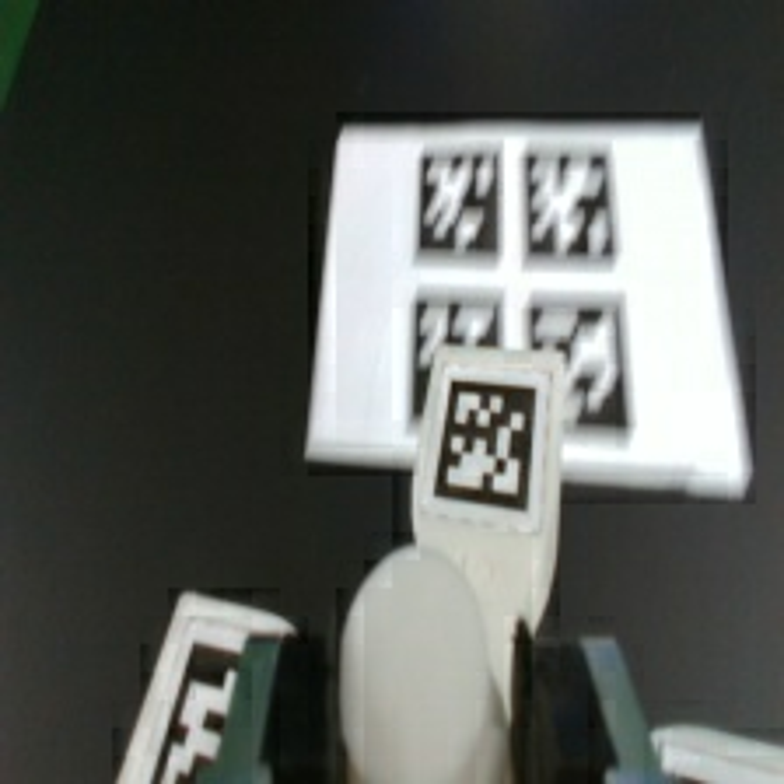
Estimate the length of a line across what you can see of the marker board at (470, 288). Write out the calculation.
Real size ≈ 21.2 cm
Edges: (323, 276), (724, 310)
Apparent size = √((724 - 323)² + (310 - 276)²) = 402 px
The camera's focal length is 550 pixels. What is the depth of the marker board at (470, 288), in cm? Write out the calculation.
Depth = focal length × real size / apparent size = 550 × 21.2 / 402 = 29.0 cm
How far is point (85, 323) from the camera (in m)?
0.33
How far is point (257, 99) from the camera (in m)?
0.36
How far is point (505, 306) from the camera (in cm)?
29.7
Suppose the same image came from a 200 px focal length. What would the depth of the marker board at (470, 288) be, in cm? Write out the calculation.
Depth = focal length × real size / apparent size = 200 × 21.2 / 402 = 10.5 cm
